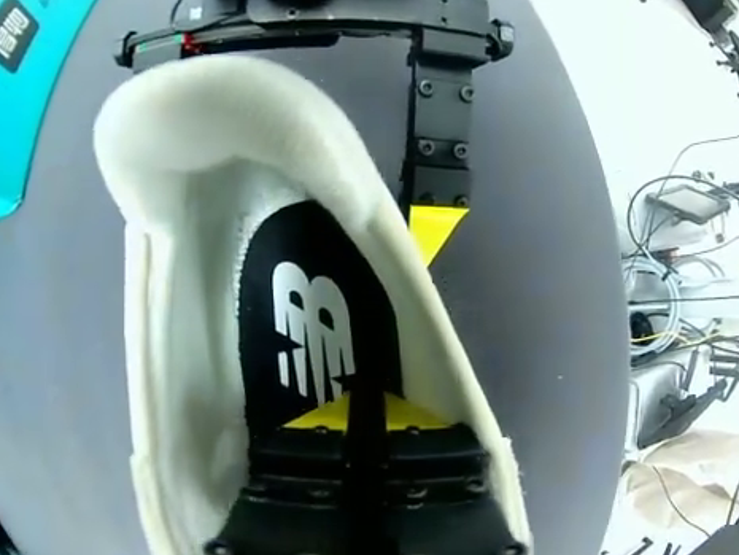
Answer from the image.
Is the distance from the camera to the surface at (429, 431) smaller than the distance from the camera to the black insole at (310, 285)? Yep.
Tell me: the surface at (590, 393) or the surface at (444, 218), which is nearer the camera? The surface at (444, 218) is closer to the camera.
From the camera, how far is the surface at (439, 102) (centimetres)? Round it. It's roughly 10 centimeters from the lens.
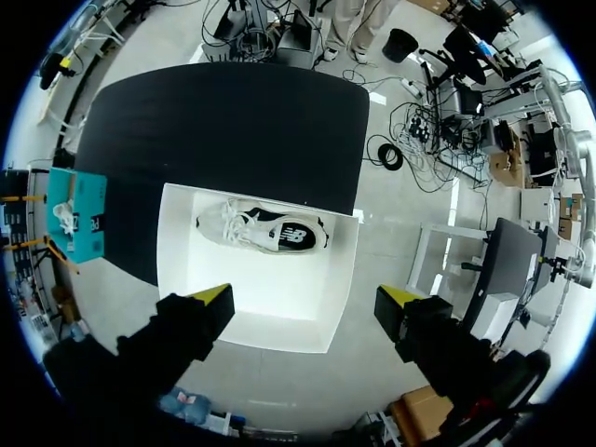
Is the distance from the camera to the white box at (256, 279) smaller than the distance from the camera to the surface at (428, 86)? Yep.
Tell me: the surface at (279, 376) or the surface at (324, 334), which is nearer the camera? The surface at (324, 334) is closer to the camera.
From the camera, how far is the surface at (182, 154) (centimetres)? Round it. It's roughly 43 centimeters from the lens.
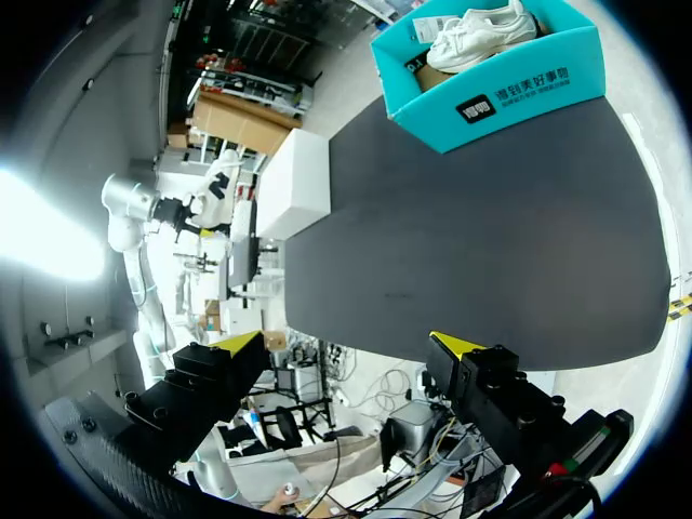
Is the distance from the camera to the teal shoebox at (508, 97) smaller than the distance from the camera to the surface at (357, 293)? Yep.
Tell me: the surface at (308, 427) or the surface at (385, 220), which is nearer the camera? The surface at (385, 220) is closer to the camera.
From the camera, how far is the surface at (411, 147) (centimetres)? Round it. It's roughly 47 centimeters from the lens.
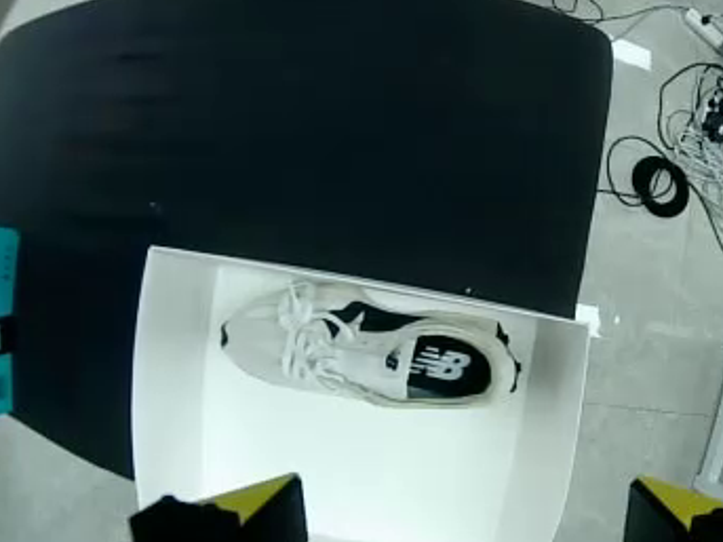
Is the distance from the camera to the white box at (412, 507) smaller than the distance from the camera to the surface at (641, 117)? Yep.
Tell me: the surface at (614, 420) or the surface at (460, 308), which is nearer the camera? The surface at (460, 308) is closer to the camera.
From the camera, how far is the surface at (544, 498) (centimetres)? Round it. It's roughly 33 centimeters from the lens.
